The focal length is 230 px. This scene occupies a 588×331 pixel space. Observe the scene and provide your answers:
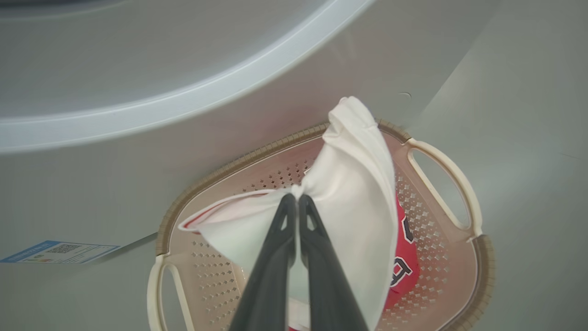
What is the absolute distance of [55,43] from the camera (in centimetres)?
11.2

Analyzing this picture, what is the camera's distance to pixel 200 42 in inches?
5.49

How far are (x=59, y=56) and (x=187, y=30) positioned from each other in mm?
73

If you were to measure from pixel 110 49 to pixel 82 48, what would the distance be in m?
0.014

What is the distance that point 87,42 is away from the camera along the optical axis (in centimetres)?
11.8

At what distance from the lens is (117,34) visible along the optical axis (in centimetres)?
12.1

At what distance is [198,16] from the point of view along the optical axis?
0.127 m

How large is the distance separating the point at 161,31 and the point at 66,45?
0.051 metres

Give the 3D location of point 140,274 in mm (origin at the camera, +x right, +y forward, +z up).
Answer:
(-196, 278, -124)

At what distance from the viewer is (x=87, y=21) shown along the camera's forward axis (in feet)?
0.363

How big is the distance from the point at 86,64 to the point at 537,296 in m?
0.658

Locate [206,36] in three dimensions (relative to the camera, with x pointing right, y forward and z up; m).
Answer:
(-0.055, 0.138, 0.089)

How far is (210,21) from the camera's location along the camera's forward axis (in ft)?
0.432

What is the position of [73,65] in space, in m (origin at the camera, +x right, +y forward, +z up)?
(-0.128, 0.122, 0.065)

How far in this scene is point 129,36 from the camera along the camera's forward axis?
0.125 m

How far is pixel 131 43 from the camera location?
12.7 centimetres

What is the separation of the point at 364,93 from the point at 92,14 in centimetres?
23.4

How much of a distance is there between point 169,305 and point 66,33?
0.297 m
